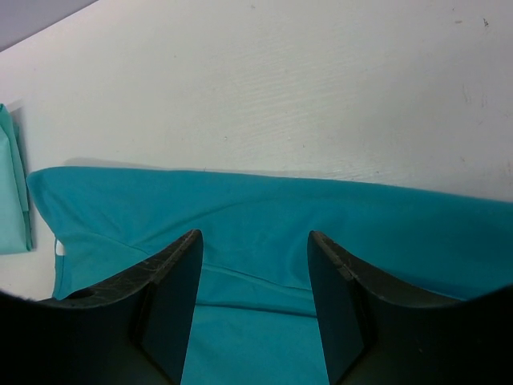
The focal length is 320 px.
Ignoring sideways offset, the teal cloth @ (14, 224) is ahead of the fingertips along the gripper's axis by 157 millimetres.
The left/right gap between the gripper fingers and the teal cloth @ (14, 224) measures 322 millimetres left.
